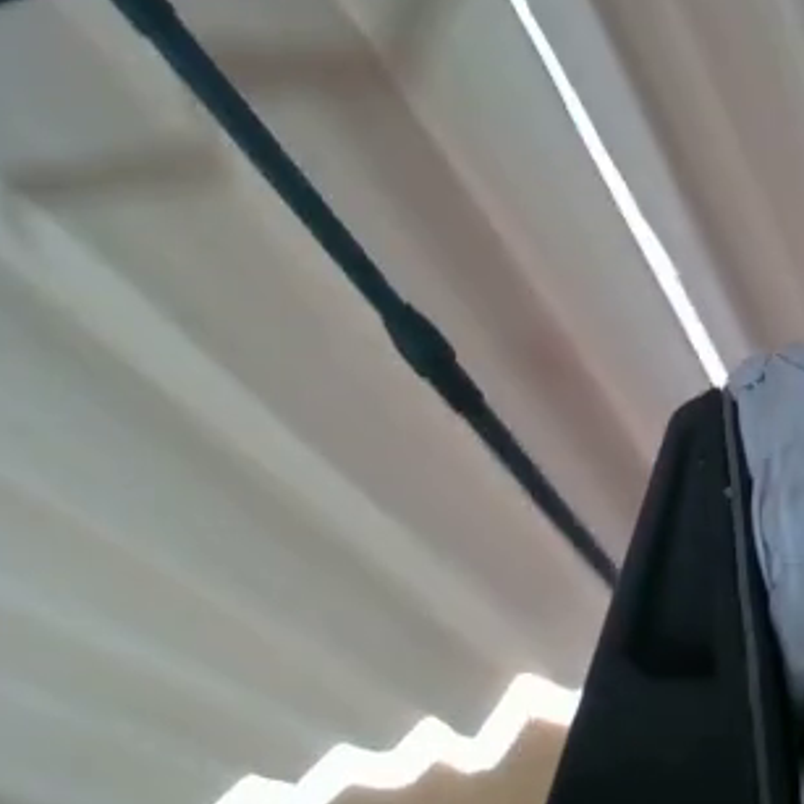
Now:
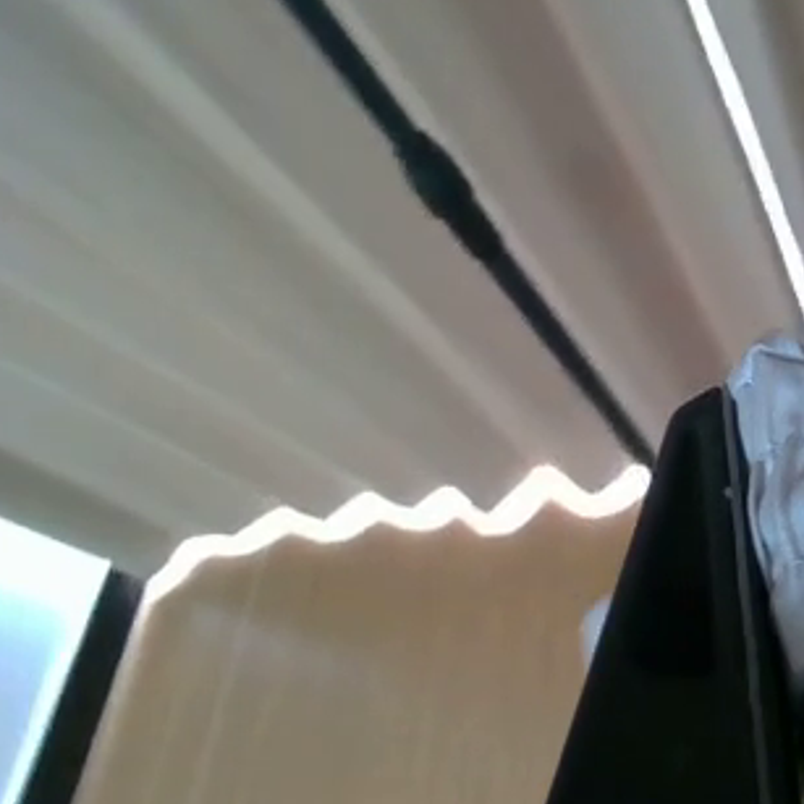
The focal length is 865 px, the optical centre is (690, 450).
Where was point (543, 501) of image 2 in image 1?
[526, 720]
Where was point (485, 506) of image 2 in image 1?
[468, 732]
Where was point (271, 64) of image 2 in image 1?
[243, 303]
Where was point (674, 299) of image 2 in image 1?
[627, 466]
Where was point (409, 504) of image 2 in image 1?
[386, 748]
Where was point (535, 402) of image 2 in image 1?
[507, 599]
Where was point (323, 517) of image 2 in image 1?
[294, 780]
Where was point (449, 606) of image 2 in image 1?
out of view
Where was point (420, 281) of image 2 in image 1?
[388, 489]
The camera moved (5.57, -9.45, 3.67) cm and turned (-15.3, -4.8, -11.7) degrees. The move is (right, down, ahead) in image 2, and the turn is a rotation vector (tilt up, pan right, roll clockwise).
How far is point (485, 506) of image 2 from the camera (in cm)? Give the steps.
Same point in image 1: (468, 732)
Lens distortion: small
Corrected for the turn = (468, 732) rotated by (15.3, 4.8, 11.7) degrees = (525, 450)
Disparity in y = 450 - 506 = -56 px
Pixels from centre = 450 - 450 = 0 px
Depth = (focal length × move down - pixels from centre × move ahead) / disparity = (865 × (-9.45) - 0 × 3.67) / (-56) = (-8174.25 - 0) / (-56) = -8174.25 / (-56) = 146.0 cm
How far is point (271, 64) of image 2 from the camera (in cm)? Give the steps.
Same point in image 1: (243, 303)
Lens distortion: small
Corrected for the turn = (243, 303) rotated by (15.3, 4.8, 11.7) degrees = (357, -29)
Disparity in y = -29 - 64 = -93 px
Pixels from centre = -29 - 450 = -479 px
Depth = (focal length × move down - pixels from centre × move ahead) / disparity = (865 × (-9.45) - (-479) × 3.67) / (-93) = (-8174.25 - (-1757.93)) / (-93) = -6416.32 / (-93) = 69.0 cm
